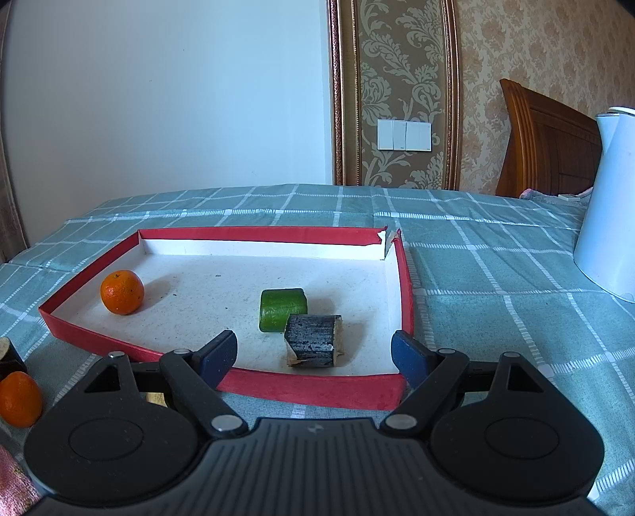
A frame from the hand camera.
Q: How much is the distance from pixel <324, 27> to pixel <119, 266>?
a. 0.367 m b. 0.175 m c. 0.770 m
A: c
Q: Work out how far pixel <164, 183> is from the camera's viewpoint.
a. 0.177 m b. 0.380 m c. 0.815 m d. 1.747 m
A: c
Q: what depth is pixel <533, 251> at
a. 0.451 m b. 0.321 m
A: b
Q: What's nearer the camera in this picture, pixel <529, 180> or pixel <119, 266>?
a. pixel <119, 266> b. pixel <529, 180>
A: a
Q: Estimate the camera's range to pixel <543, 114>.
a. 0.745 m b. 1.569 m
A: a
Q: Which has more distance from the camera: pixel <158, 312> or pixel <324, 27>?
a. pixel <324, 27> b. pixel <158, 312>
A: a
